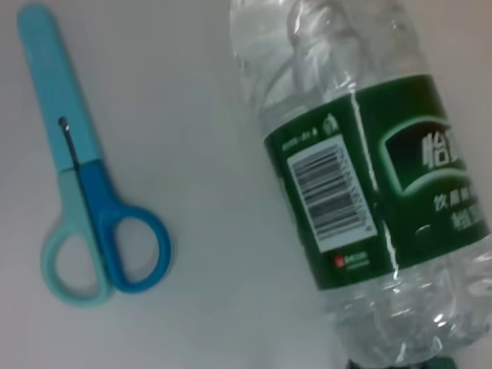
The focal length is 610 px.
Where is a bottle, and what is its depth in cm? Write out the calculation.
Location: (385, 189)
Edge pixels: (282, 188), (449, 124)
Size in the image = √((449 − 282)² + (188 − 124)²) = 179 px
Real size ≈ 5.5 cm
Depth = focal length × real size / size in the image = 610 × 5.5 / 179 = 18.7 cm
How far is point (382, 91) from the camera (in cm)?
18.1
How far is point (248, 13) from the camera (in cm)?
19.8
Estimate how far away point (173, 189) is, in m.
0.241
